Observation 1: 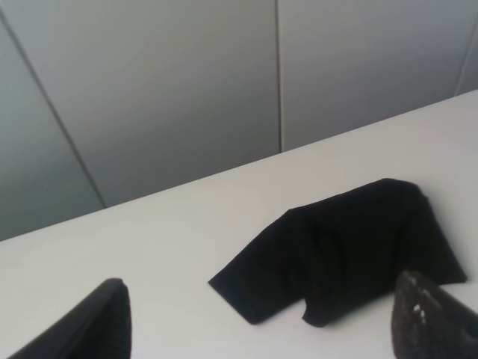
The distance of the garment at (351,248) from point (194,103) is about 13.5 inches.
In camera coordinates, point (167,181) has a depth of 34.2 inches.
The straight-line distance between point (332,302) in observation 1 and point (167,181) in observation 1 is 16.0 inches.
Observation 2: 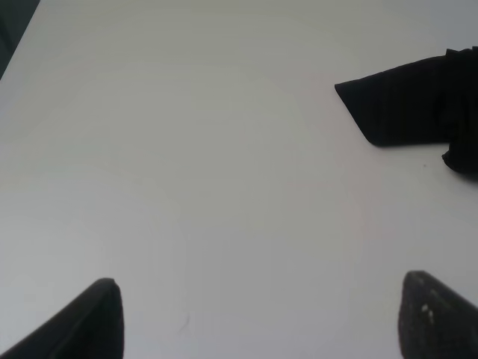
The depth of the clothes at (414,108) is 18.9 inches.
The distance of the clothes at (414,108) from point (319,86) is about 4.0 inches.
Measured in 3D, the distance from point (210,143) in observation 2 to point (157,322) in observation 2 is 7.1 inches.
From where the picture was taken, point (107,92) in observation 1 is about 26.8 inches away.
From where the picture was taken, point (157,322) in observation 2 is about 13.7 inches away.
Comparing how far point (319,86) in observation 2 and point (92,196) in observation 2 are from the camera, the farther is point (319,86) in observation 2.
